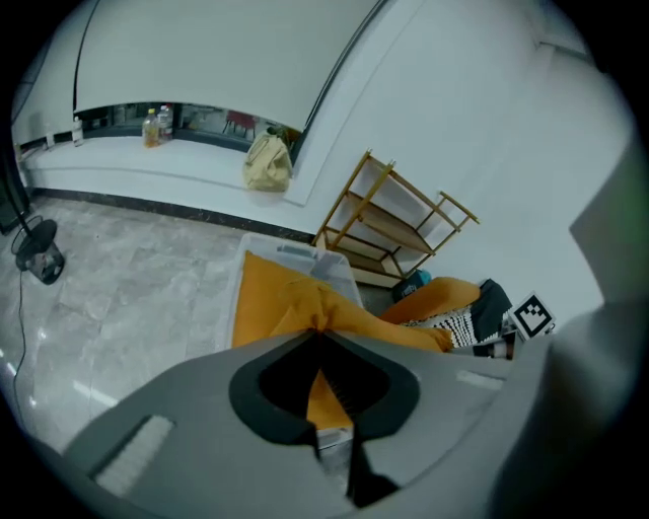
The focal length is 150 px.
Find the distance between the point at column 386, row 167 and the beige bag at pixel column 268, row 162. Answer in cm. Answer in a sentence.
=> Measured point to point, the point at column 386, row 167 and the beige bag at pixel column 268, row 162 are 45.2 cm apart.
Find the distance between the wooden shelf rack at pixel column 394, row 218 and the point at column 341, row 163. Answer in cm. Answer in a sentence.
=> Measured point to point, the wooden shelf rack at pixel column 394, row 218 and the point at column 341, row 163 are 52.5 cm apart.
Find the distance between the point at column 351, row 350 and the point at column 410, row 220. Answer in cm. Answer in a sentence.
=> Measured point to point, the point at column 351, row 350 and the point at column 410, row 220 are 119.9 cm apart.
Find the distance between the point at column 287, row 119 and the point at column 326, row 146. Answer in cm. Answer in a sentence.
=> Measured point to point, the point at column 287, row 119 and the point at column 326, row 146 are 29.8 cm apart.
Which is closest to the camera between the wooden shelf rack at pixel column 394, row 218 and the beige bag at pixel column 268, row 162? Answer in a sentence.
=> Measured from the camera, the closer of the wooden shelf rack at pixel column 394, row 218 and the beige bag at pixel column 268, row 162 is the beige bag.
I'd like to know how much farther the point at column 386, row 167 is than the point at column 351, row 350 from where the camera is. Answer in cm. Answer in a sentence.
=> The camera's distance to the point at column 386, row 167 is greater than its distance to the point at column 351, row 350 by 40.7 cm.
